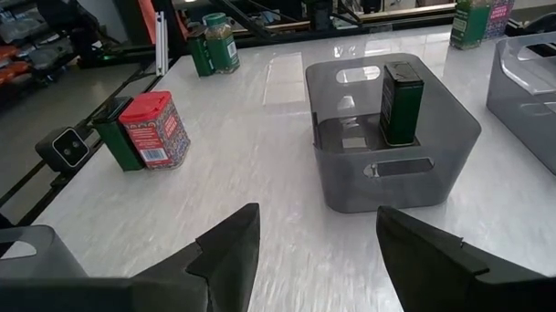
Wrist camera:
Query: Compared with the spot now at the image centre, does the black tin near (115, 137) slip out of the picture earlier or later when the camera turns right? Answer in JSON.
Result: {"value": "earlier"}
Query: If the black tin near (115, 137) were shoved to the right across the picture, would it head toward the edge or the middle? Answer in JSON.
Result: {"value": "the middle"}
